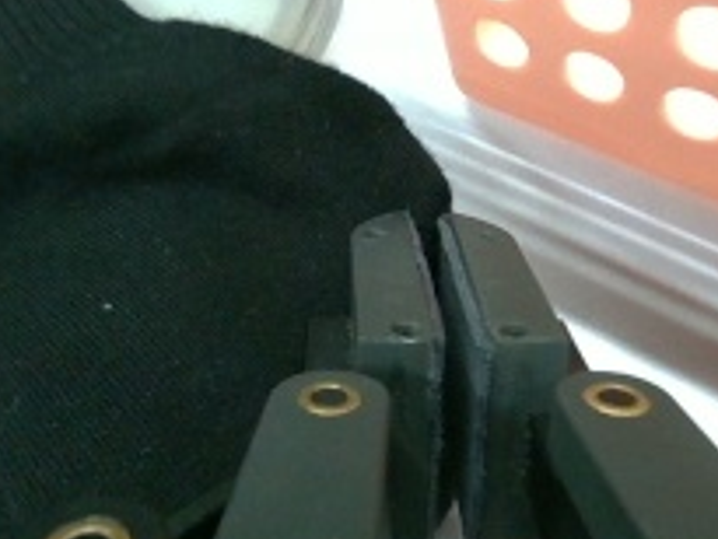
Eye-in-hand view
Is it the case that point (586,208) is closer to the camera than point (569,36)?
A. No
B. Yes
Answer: A
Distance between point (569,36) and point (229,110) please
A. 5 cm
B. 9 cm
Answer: A
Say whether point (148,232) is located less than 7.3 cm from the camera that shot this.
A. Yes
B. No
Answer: B
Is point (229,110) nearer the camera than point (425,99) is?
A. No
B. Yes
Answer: B
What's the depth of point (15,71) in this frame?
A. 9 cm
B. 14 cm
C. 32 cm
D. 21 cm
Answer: B
